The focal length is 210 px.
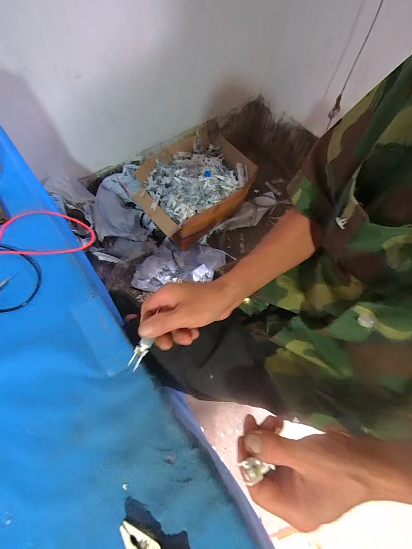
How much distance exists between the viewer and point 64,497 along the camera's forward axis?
23.2cm

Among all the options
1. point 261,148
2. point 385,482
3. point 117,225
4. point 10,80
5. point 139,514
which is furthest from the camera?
point 261,148

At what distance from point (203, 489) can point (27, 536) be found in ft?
0.60

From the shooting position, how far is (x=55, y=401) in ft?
0.87

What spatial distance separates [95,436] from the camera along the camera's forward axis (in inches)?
9.96

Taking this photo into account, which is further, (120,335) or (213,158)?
(213,158)

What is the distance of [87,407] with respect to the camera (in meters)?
0.26

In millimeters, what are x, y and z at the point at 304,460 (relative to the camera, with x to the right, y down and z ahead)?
(93, 177, 204)

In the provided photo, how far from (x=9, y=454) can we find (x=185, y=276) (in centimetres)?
77.7

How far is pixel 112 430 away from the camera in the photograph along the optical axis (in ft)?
0.84

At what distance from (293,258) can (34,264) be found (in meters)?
0.40

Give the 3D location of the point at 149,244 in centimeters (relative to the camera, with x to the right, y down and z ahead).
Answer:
(-26.6, -14.5, 102.1)

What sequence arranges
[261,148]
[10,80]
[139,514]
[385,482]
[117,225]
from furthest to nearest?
1. [261,148]
2. [117,225]
3. [10,80]
4. [139,514]
5. [385,482]

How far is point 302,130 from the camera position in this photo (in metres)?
1.10

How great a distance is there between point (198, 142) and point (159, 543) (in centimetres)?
118.9

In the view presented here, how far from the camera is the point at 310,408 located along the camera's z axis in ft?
1.08

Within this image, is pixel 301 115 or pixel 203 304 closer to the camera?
pixel 203 304

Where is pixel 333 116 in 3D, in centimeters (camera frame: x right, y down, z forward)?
(47.4, -59.1, 80.2)

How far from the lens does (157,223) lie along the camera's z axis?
0.90 m

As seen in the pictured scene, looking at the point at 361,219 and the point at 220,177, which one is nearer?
the point at 361,219

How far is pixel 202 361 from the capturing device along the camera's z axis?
33.5cm

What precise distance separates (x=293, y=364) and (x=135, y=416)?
23.2 centimetres

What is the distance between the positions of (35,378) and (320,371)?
389 millimetres
